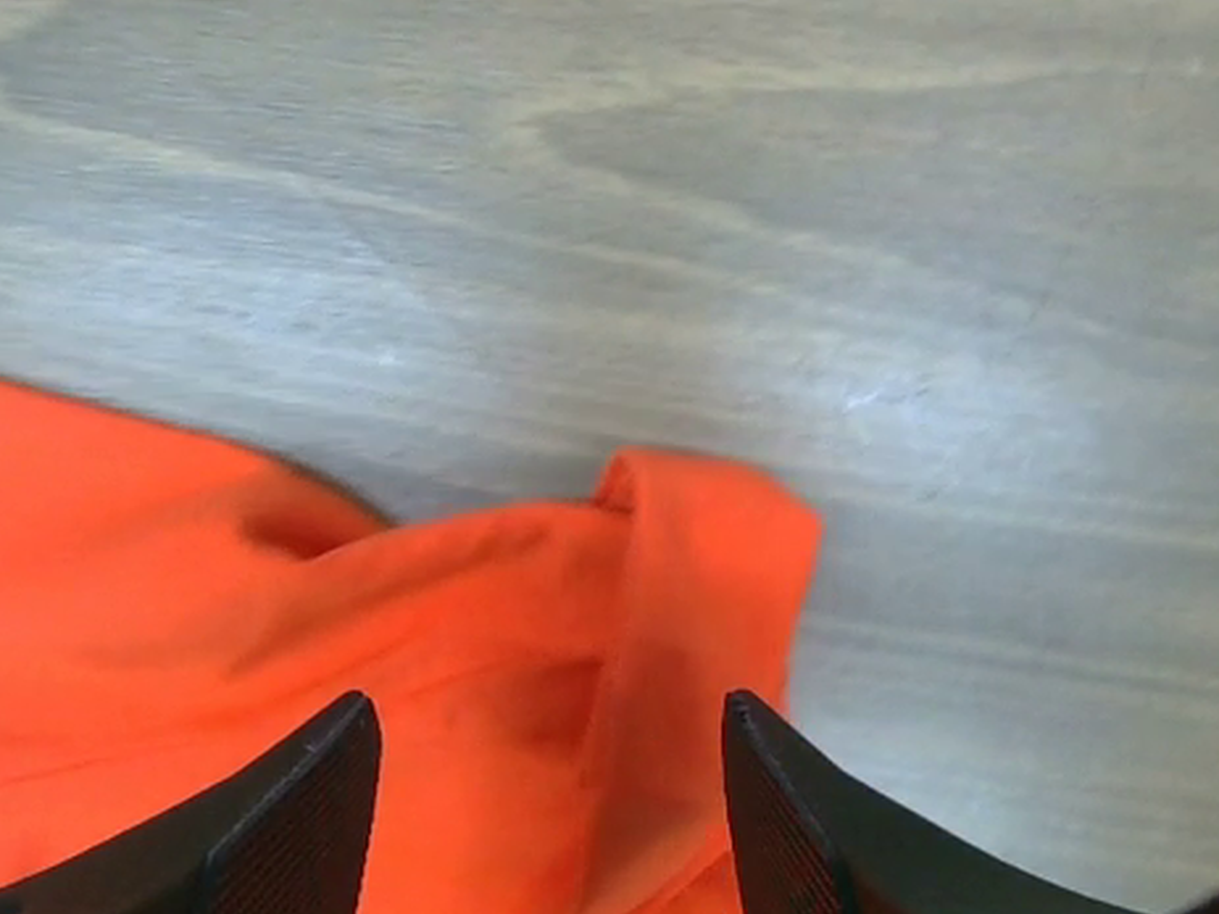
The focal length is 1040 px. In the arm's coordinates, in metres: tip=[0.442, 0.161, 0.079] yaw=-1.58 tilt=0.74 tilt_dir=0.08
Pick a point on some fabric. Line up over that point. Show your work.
Fabric: pixel (32, 612)
Where the gripper would land: (576, 641)
Error right in the image: about -0.113 m
Error up in the image: about 0.005 m
Image right, in the arm's axes = (cos(yaw), sin(yaw)) = (cos(-1.58), sin(-1.58)) = (-0.009, -1.000)
Image up, in the arm's axes = (-sin(yaw), cos(yaw)) = (1.000, -0.009)
Move = error right * image right + error up * image up = -0.113 * (-0.009, -1.000) + 0.005 * (1.000, -0.009) = (0.006, 0.113) m
Target = tip + move = (0.442, 0.161) + (0.006, 0.113) = (0.448, 0.274) m
Distance to move = sqrt(0.006^2 + 0.113^2) = 0.113 m
Already lined up (within 0.02 m)? 0.113 >= 0.02, so no
